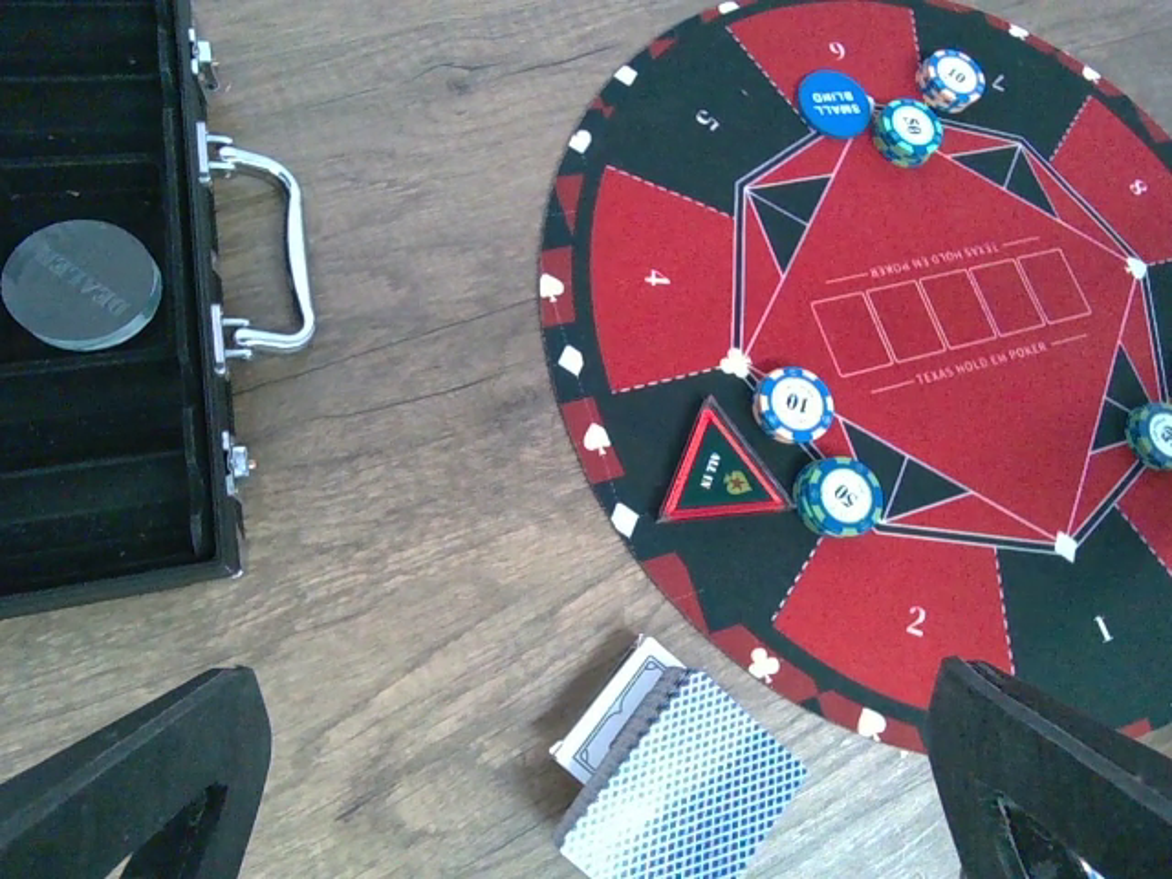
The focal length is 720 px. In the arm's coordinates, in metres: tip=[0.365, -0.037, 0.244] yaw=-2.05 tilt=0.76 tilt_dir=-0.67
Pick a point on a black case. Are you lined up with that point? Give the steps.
Black case: pixel (123, 462)
Going straight down, the gripper lands at: (501, 687)
Offset right in the image: about -0.160 m
Offset up in the image: about 0.088 m
Image right, in the arm's axes = (cos(yaw), sin(yaw)) = (cos(-2.05), sin(-2.05)) = (-0.461, -0.887)
Image up, in the arm's axes = (-sin(yaw), cos(yaw)) = (0.887, -0.461)
Move = offset right * image right + offset up * image up = -0.160 * (-0.461, -0.887) + 0.088 * (0.887, -0.461) = (0.152, 0.101) m
Target = tip + move = (0.365, -0.037) + (0.152, 0.101) = (0.517, 0.064) m
Length of the move = sqrt(0.152^2 + 0.101^2) = 0.182 m
Lined up (within 0.02 m)? 0.182 >= 0.02, so no
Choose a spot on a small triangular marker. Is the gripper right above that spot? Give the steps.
Small triangular marker: pixel (722, 480)
Going straight down, the gripper lands at: (501, 687)
Offset right in the image: about 0.105 m
Offset up in the image: about 0.096 m
Image right, in the arm's axes = (cos(yaw), sin(yaw)) = (cos(-2.05), sin(-2.05)) = (-0.461, -0.887)
Image up, in the arm's axes = (-sin(yaw), cos(yaw)) = (0.887, -0.461)
Move = offset right * image right + offset up * image up = 0.105 * (-0.461, -0.887) + 0.096 * (0.887, -0.461) = (0.037, -0.137) m
Target = tip + move = (0.365, -0.037) + (0.037, -0.137) = (0.402, -0.174) m
Length of the move = sqrt(0.037^2 + (-0.137)^2) = 0.142 m
Lined up (within 0.02 m)? 0.142 >= 0.02, so no
